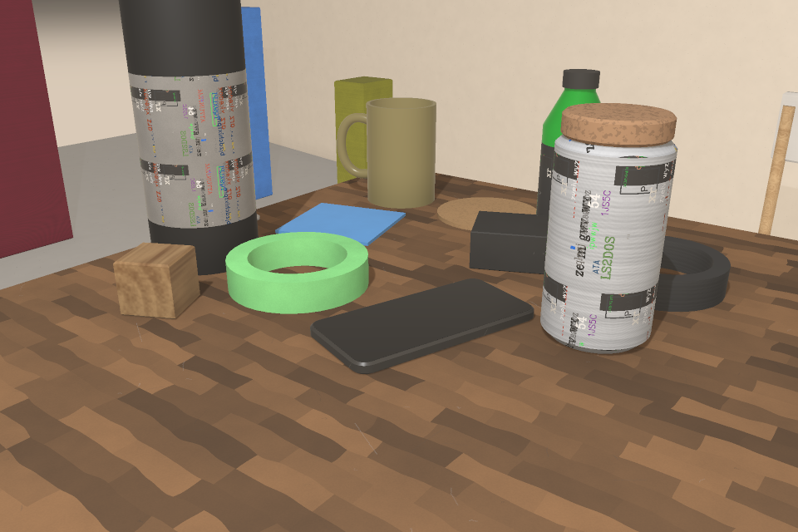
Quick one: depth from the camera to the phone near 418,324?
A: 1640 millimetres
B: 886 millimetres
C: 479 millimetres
C
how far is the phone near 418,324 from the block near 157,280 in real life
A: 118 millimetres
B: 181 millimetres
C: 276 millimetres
B
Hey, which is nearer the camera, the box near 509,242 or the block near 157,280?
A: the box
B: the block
B
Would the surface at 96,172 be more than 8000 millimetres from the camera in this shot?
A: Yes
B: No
B
